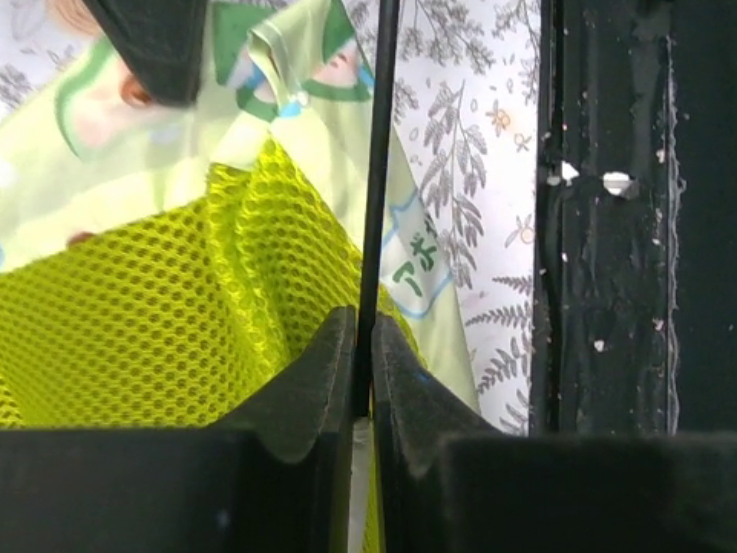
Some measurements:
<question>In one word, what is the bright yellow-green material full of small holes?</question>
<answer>Mesh</answer>
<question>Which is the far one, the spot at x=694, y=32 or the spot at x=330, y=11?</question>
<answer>the spot at x=694, y=32</answer>
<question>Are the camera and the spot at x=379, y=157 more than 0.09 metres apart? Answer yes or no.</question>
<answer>yes</answer>
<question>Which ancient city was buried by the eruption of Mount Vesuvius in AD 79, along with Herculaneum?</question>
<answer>Pompeii</answer>
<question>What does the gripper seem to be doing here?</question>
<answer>It seems to be handling a thin black rod over some fabric.</answer>
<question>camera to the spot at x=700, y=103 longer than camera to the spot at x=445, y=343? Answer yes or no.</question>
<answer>yes</answer>
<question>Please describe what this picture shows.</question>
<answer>A dark gripper is closed around a thin black rod, above bright yellow-green mesh and pale green printed cloth lying on a white surface with a plant pattern.</answer>
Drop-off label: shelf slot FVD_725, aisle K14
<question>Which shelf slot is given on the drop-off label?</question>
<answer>Slot FVD_725</answer>
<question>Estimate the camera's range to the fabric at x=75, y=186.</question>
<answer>approx. 0.176 metres</answer>
